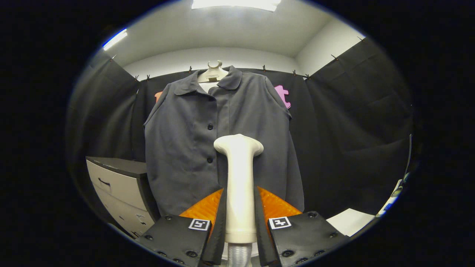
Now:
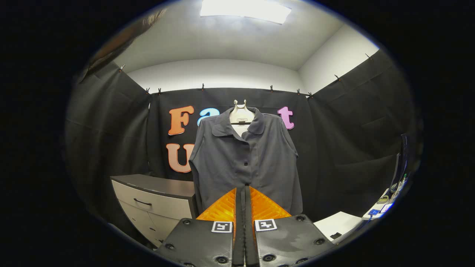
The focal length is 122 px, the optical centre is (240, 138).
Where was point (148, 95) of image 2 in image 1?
[136, 82]
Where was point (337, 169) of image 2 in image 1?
[343, 157]
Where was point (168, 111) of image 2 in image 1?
[154, 94]
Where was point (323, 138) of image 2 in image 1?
[324, 121]
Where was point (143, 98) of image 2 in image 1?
[131, 84]
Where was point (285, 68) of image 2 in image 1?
[282, 56]
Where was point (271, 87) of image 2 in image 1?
[263, 67]
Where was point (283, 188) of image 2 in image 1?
[271, 167]
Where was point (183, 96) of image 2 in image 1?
[170, 80]
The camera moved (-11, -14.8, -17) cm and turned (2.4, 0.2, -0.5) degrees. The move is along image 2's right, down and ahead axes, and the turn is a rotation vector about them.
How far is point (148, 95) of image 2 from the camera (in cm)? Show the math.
In image 1: (136, 82)
Lens distortion: too large to triangulate
Depth by eye ≈ 111.6 cm
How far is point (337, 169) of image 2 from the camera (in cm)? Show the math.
In image 1: (343, 157)
Lens distortion: too large to triangulate
Depth by eye ≈ 94.5 cm
